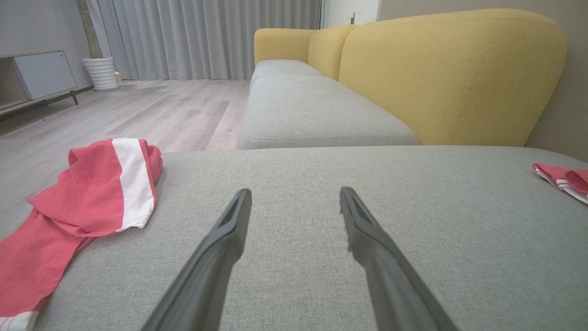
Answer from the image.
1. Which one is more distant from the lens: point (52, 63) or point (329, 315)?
Point (52, 63).
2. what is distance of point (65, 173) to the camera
29.5 centimeters.
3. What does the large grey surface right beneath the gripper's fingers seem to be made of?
Woven fabric
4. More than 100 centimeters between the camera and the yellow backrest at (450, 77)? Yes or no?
No.
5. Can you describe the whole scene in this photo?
The camera looks across the grey seat of a large sofa with yellow backrests, and two dark gripper fingers reach in from the bottom. A red and white cloth lies on the left, and another piece of similar cloth is partly visible at the right edge. Behind the sofa there is a pale wood-look floor, a low cabinet, a white pot and long grey curtains.
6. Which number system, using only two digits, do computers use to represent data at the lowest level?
Binary
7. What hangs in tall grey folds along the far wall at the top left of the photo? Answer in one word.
Curtain
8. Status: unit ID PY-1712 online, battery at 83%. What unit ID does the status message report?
PY-1712
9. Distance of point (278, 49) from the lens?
258.0 centimeters.
